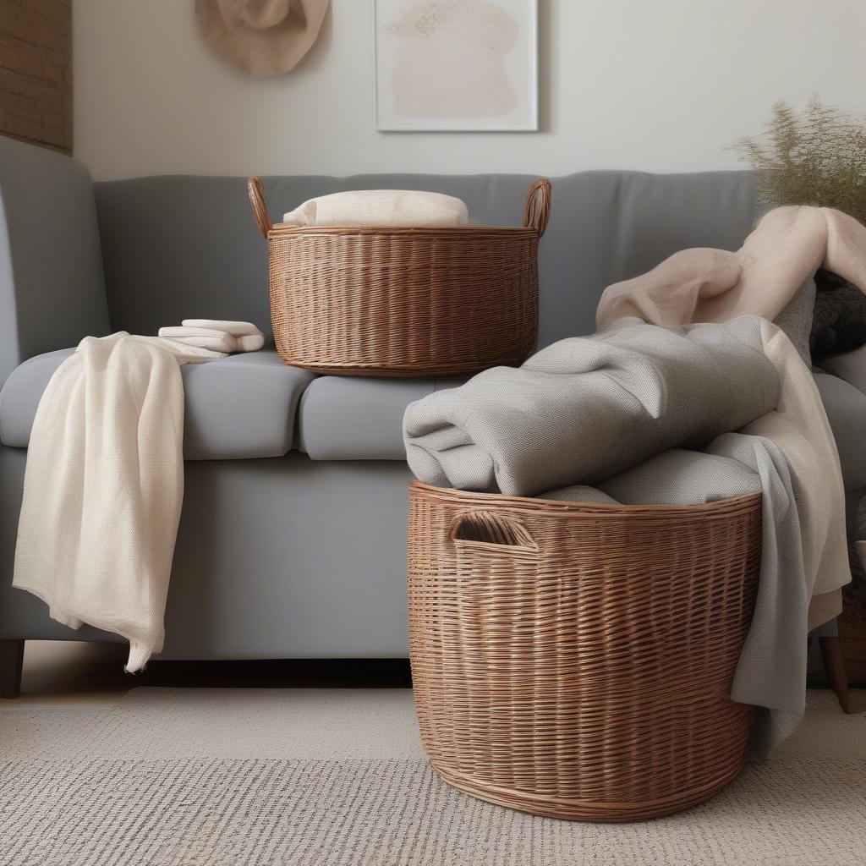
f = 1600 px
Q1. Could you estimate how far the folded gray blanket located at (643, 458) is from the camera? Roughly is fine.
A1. About 7 ft from the camera.

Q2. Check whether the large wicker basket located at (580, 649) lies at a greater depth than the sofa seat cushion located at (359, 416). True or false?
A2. false

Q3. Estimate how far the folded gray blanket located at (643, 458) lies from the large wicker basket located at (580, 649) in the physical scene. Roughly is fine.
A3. Around 1 ft, point to point.

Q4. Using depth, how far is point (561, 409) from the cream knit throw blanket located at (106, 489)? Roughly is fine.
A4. Looks like 2 ft.

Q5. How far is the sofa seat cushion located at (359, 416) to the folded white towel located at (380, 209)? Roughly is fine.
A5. I'd say 1 ft.

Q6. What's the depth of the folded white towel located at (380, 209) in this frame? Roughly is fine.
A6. The folded white towel located at (380, 209) sits about 8 ft away.

